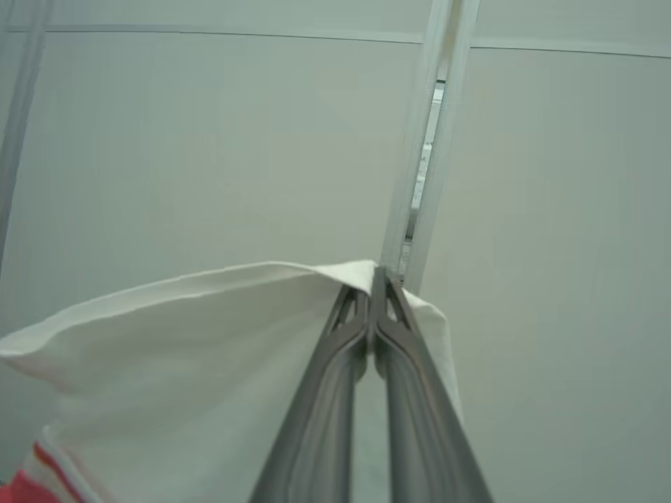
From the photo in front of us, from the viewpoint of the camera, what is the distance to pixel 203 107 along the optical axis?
2.304 feet

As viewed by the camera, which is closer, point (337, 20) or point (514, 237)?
point (514, 237)

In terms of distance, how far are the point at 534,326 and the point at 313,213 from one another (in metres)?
0.433

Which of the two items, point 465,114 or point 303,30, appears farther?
point 303,30

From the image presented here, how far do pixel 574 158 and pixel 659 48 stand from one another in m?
0.232

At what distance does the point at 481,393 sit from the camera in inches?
22.46

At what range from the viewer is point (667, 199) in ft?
1.638

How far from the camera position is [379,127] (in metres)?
0.625

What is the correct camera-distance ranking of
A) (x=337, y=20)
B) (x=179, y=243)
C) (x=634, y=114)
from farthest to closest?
(x=179, y=243)
(x=337, y=20)
(x=634, y=114)

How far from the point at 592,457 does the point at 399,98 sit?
27.12 inches

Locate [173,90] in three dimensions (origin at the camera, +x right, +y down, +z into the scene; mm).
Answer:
(-329, -330, 717)

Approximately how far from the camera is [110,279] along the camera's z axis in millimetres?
762

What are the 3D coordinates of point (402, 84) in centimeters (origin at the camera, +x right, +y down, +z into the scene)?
(12.3, -30.5, 61.8)

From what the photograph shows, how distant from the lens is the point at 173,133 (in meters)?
0.717

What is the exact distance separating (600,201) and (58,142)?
3.585ft

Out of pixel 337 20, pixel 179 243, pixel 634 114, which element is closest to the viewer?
pixel 634 114

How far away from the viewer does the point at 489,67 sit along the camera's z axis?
1.930 ft

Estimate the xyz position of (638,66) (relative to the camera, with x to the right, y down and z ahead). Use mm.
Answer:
(504, -309, 521)

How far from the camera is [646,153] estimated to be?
0.512 metres

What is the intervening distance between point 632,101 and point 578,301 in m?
0.343

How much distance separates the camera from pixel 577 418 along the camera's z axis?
1.727ft

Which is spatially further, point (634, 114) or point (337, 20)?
point (337, 20)

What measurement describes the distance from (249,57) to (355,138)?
273mm
